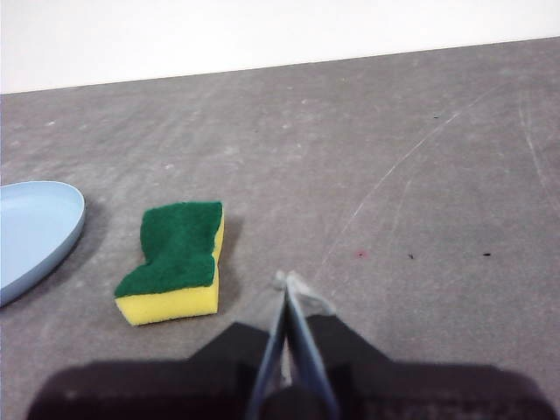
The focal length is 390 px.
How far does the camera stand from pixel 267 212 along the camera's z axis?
36.5 cm

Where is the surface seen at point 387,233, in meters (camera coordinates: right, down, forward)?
(0.081, 0.020, 0.319)

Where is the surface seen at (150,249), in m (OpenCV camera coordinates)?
(-0.101, 0.030, 0.291)

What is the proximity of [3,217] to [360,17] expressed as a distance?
0.602 m

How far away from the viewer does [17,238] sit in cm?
37.8

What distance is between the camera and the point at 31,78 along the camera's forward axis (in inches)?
32.30

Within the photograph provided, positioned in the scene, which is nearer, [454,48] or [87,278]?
[87,278]

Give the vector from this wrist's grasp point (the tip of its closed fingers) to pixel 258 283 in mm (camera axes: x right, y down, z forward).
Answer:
(-21, 30, 159)

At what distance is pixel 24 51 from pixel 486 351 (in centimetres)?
93.7

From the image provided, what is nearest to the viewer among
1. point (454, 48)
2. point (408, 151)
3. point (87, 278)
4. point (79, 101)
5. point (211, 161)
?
point (87, 278)

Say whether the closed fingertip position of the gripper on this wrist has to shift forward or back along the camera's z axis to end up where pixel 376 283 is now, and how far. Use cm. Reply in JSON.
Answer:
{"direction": "forward", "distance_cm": 14.4}

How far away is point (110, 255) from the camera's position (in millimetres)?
346

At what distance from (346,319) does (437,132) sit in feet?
0.908

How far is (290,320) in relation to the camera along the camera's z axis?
0.373ft

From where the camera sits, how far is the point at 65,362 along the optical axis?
259mm

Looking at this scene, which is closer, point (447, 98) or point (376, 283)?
point (376, 283)

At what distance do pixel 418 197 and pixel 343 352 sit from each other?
0.291m

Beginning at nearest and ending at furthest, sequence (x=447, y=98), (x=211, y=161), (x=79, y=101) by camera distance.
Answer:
1. (x=211, y=161)
2. (x=447, y=98)
3. (x=79, y=101)

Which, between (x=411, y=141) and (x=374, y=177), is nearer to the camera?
(x=374, y=177)

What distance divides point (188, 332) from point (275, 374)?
0.568 ft

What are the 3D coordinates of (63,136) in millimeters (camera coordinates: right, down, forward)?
(-336, -109, 595)

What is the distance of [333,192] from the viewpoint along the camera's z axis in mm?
377

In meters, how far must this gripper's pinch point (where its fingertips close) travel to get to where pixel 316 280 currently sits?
0.158

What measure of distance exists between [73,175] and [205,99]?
9.80 inches

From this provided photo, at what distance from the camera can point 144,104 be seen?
2.171 feet

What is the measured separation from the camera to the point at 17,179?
1.622 feet

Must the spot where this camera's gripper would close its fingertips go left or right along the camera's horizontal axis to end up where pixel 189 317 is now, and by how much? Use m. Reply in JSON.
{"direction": "left", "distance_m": 0.068}
